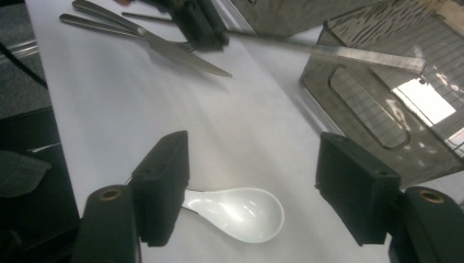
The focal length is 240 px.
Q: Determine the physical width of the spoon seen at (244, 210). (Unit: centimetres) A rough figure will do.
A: About 4 centimetres across.
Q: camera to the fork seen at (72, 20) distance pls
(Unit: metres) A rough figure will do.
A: It's roughly 0.29 metres from the lens.
